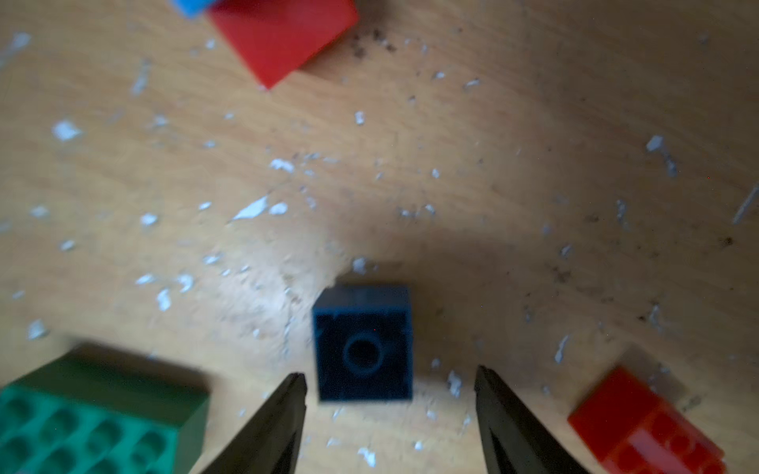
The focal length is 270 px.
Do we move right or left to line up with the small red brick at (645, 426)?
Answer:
right
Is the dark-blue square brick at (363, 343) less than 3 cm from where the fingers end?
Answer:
yes
